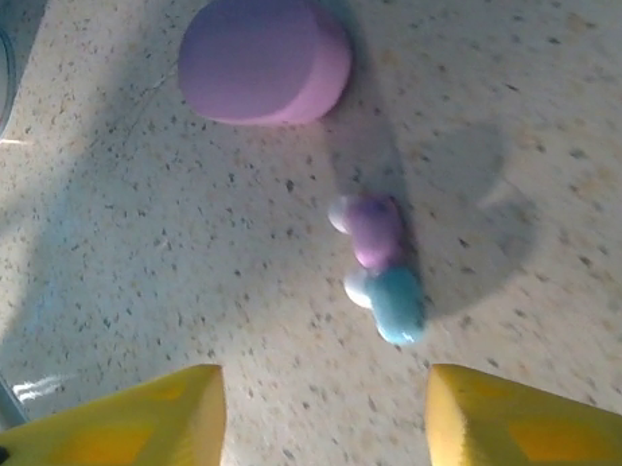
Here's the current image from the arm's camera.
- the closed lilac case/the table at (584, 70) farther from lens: The closed lilac case
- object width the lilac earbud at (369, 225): 1.6 centimetres
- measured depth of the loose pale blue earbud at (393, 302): 14.5 centimetres
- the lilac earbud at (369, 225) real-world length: 2.3 centimetres
